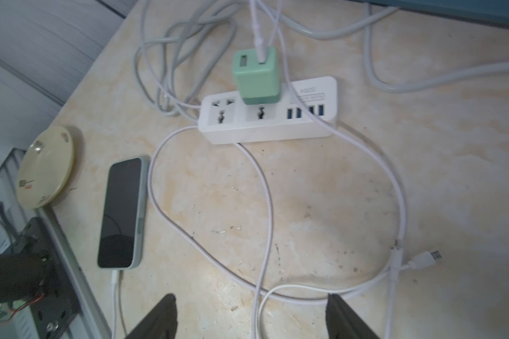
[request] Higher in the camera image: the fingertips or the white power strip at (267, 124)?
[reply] The white power strip at (267, 124).
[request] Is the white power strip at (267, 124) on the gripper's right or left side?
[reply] Right.
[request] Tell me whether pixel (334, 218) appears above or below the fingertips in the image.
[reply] Above.
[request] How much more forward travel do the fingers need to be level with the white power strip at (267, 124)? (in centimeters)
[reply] Roughly 15.7 centimeters.
